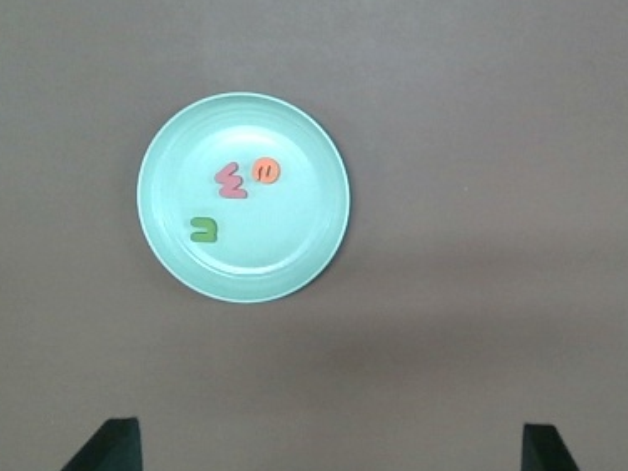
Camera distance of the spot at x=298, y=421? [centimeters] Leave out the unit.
67.1
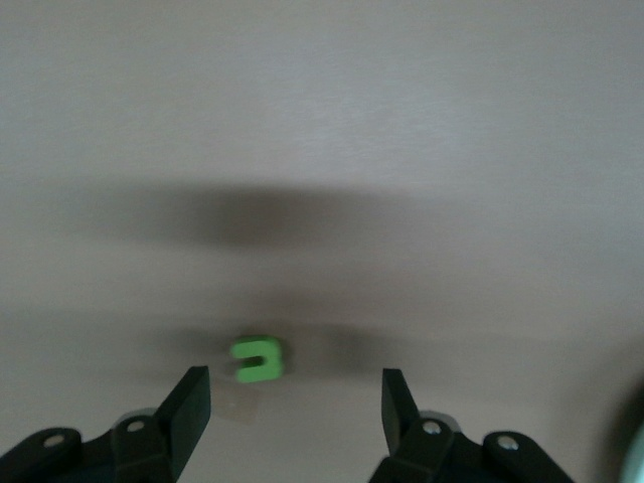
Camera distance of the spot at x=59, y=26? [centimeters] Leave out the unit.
18.5
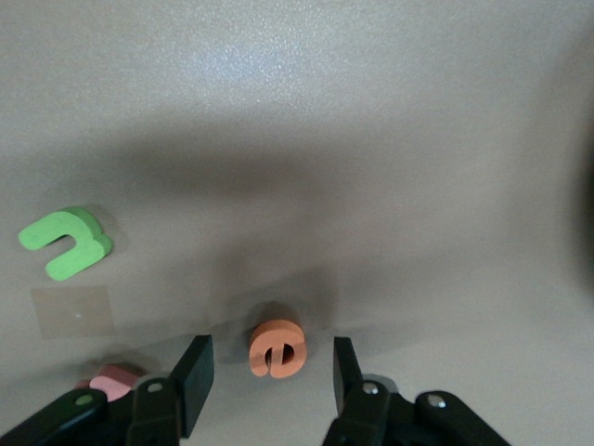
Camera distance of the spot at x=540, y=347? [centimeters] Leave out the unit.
17.5
